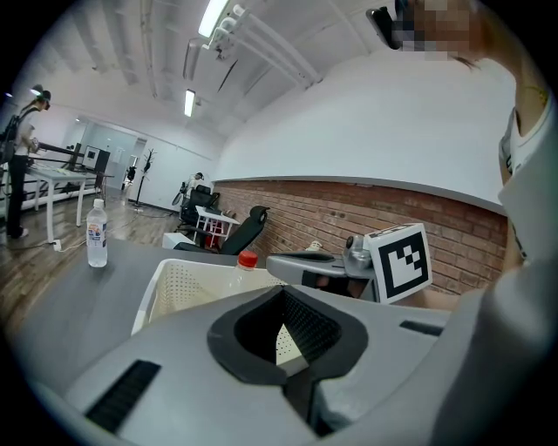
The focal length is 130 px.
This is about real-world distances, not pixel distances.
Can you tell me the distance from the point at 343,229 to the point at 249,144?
218.1 centimetres

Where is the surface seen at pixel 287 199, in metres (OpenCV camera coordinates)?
(0.076, -0.226, 1.310)

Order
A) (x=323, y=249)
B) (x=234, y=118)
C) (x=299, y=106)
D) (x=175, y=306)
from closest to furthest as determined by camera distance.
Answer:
(x=175, y=306) → (x=323, y=249) → (x=299, y=106) → (x=234, y=118)

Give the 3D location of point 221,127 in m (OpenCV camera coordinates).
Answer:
(-1.906, -3.059, 3.549)

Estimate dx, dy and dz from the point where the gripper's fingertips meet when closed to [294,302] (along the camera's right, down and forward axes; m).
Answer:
(0.002, 0.004, -0.026)

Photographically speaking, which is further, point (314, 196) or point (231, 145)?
point (231, 145)

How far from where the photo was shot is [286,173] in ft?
3.902

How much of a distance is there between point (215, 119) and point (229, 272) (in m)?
4.643

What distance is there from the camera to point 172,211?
368.1cm

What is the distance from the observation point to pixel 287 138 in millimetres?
1322

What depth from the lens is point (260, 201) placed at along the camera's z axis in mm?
1680

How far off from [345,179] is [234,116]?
362.7cm

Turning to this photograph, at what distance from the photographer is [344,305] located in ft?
0.215

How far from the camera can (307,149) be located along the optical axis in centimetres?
105.6

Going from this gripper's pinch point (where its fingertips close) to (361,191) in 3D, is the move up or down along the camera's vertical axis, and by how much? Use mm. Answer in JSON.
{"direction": "up", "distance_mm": 256}

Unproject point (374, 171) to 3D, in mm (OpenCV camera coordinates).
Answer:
(533, -284, 624)

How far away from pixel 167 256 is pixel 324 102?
5.620 feet

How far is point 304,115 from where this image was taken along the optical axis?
1.190m

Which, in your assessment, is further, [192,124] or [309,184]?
[192,124]

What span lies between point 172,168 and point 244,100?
10.057 feet

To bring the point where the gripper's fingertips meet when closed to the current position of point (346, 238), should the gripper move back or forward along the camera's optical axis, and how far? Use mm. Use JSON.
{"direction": "forward", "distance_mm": 697}

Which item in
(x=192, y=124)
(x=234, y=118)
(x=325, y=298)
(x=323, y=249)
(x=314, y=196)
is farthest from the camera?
(x=192, y=124)

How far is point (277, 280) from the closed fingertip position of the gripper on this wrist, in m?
0.323

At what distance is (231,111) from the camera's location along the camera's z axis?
2.685 metres

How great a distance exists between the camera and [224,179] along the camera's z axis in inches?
111.35

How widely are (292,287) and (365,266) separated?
0.270 ft

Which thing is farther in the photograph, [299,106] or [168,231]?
[168,231]
